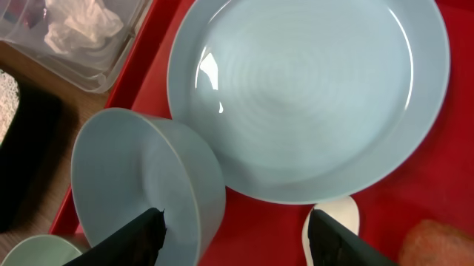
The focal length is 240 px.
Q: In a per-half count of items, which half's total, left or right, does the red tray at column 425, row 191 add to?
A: right
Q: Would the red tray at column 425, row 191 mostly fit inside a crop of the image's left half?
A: no
